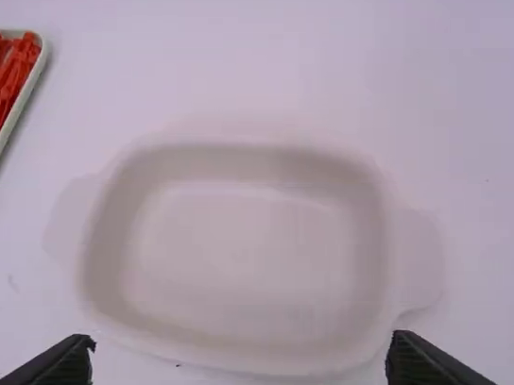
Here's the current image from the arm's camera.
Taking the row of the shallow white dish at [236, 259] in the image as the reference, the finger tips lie below it.
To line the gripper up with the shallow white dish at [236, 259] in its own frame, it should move 3 mm left and 64 mm down.
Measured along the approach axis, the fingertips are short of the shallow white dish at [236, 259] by 148 mm.
